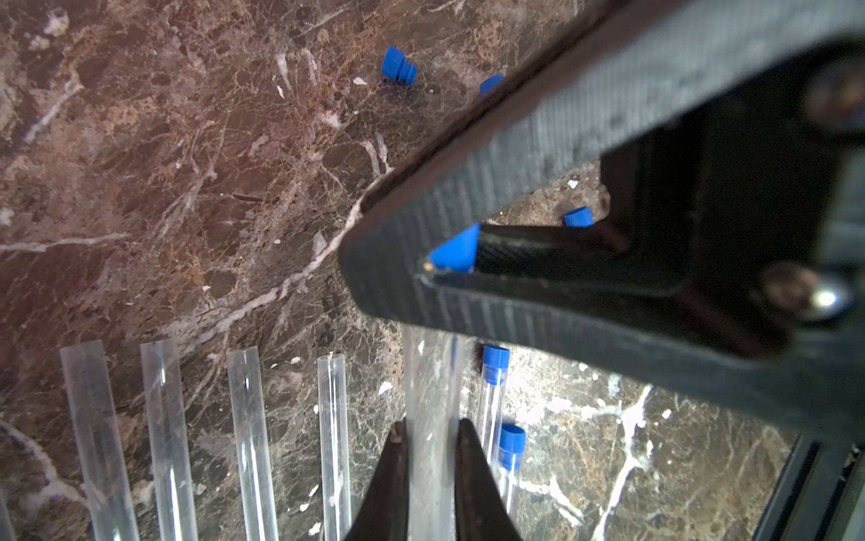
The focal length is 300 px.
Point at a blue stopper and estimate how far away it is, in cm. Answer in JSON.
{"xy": [398, 70], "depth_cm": 18.8}
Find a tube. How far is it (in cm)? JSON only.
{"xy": [85, 369], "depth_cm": 16.3}
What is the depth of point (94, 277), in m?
0.168
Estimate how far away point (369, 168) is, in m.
0.192
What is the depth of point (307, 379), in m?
0.177
